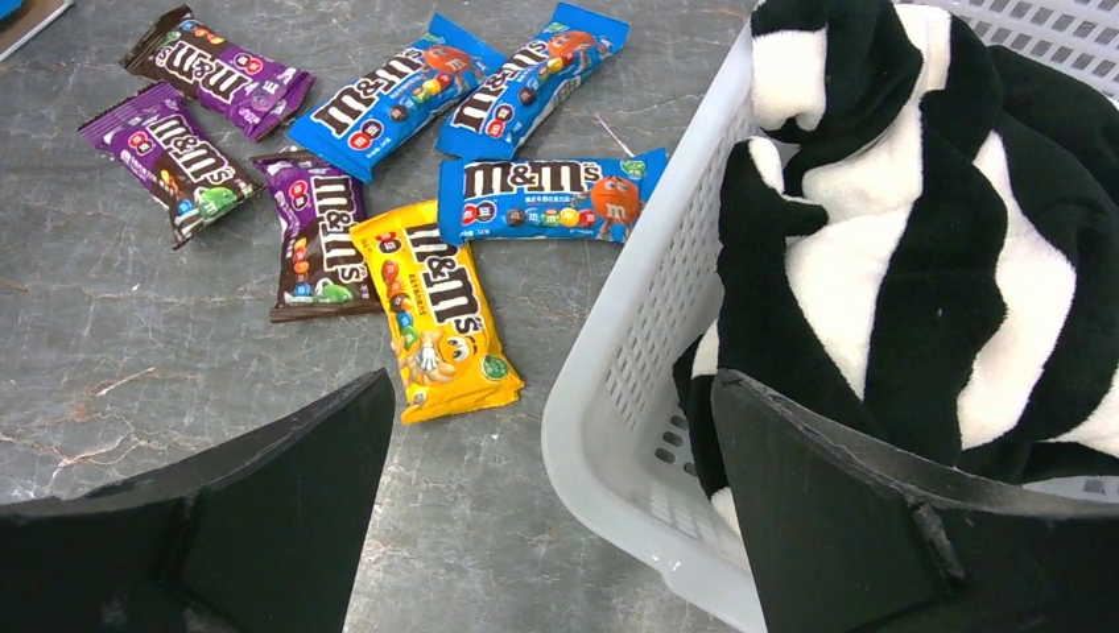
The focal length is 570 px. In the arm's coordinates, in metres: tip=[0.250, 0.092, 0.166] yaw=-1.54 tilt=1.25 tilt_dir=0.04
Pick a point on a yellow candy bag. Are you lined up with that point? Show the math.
Yellow candy bag: pixel (459, 376)
Spot straight below the gripper: (559, 421)
Offset right in the image ≈ -0.054 m
Offset up in the image ≈ 0.039 m
Image right, in the arm's axes = (cos(yaw), sin(yaw)) = (cos(-1.54), sin(-1.54)) = (0.031, -1.000)
Image up, in the arm's axes = (-sin(yaw), cos(yaw)) = (1.000, 0.031)
Move = offset right × image right + offset up × image up = -0.054 × (0.031, -1.000) + 0.039 × (1.000, 0.031) = (0.037, 0.055) m
Target = tip + move = (0.250, 0.092) + (0.037, 0.055) = (0.287, 0.147) m
Distance to move = √(0.037² + 0.055²) = 0.066 m
Lined up (within 0.02 m)? 0.066 ≥ 0.02, so no
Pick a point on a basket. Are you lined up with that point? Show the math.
Basket: pixel (615, 507)
Spot straight below the gripper: (559, 421)
Offset right in the image ≈ 0.018 m
Offset up in the image ≈ -0.029 m
Image right, in the arm's axes = (cos(yaw), sin(yaw)) = (cos(-1.54), sin(-1.54)) = (0.031, -1.000)
Image up, in the arm's axes = (-sin(yaw), cos(yaw)) = (1.000, 0.031)
Move = offset right × image right + offset up × image up = 0.018 × (0.031, -1.000) + (-0.029) × (1.000, 0.031) = (-0.028, -0.019) m
Target = tip + move = (0.250, 0.092) + (-0.028, -0.019) = (0.222, 0.073) m
Distance to move = √((-0.028)² + (-0.019)²) = 0.034 m
Lined up (within 0.02 m)? 0.034 ≥ 0.02, so no
